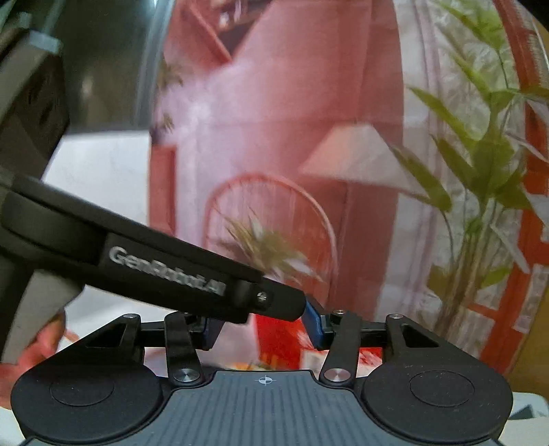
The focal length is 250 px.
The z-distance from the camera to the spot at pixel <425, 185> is 41 centimetres.
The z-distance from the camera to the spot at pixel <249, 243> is 67 centimetres.
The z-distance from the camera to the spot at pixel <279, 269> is 63 centimetres.
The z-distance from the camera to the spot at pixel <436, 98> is 35 centimetres.
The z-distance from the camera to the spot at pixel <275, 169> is 59 centimetres.
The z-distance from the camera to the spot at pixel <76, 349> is 6 centimetres.
